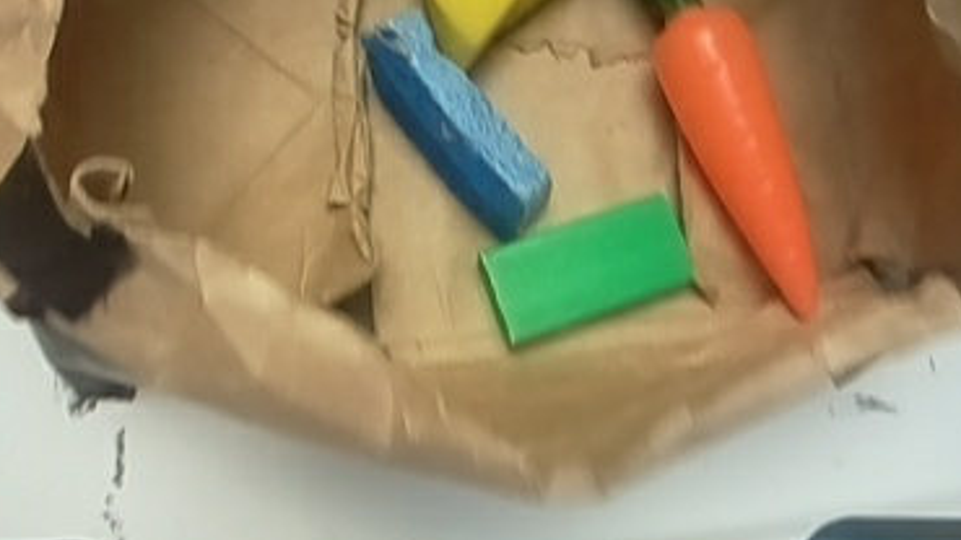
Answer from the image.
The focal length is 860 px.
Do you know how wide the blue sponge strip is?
Around 0.9 inches

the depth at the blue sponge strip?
Around 9.7 inches

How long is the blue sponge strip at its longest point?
Around 2.8 inches

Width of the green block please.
Around 1.2 inches

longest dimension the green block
Around 2.4 inches

